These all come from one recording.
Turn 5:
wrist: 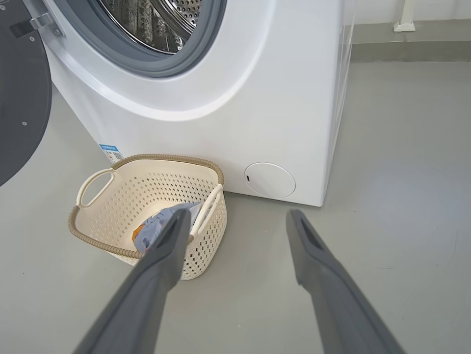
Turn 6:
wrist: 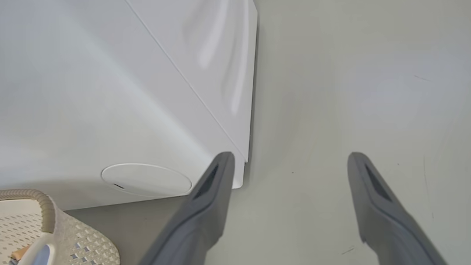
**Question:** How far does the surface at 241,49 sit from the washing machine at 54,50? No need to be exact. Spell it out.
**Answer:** Three hundred one millimetres

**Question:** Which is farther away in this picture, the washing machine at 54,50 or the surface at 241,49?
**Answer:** The surface at 241,49

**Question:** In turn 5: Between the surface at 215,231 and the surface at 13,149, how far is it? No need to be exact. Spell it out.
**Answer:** Three hundred ninety-one millimetres

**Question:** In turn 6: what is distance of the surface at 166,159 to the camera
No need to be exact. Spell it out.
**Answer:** Three hundred twenty-three millimetres

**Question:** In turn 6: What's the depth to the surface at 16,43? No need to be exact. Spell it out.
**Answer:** Two hundred millimetres

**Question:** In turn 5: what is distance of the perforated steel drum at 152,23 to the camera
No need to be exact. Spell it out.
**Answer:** Five hundred eighty-five millimetres

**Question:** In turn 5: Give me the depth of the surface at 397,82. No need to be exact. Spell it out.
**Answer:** Seven hundred seventy-six millimetres

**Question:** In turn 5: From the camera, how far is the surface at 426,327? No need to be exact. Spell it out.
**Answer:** Three hundred twenty-nine millimetres

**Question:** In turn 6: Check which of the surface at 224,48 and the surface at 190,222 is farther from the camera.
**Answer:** The surface at 224,48

